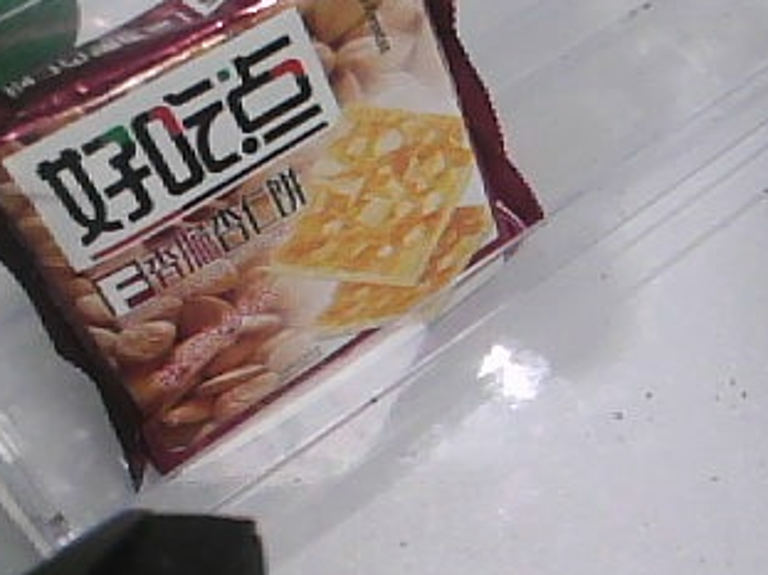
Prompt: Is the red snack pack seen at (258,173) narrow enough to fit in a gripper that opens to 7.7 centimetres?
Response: No.

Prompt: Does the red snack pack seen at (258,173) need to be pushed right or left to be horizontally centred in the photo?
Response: Right.

